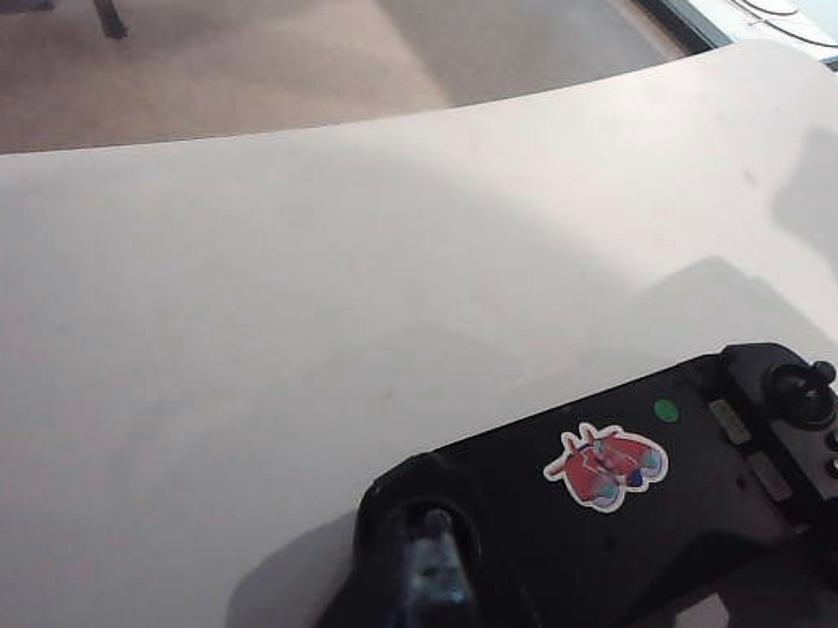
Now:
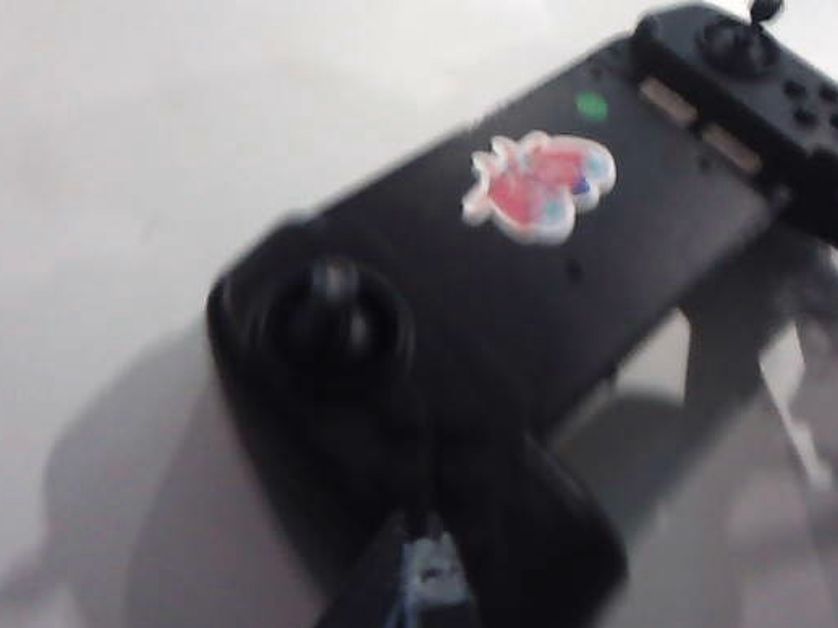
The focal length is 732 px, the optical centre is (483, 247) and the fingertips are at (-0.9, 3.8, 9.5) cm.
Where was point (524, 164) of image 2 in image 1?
[598, 450]
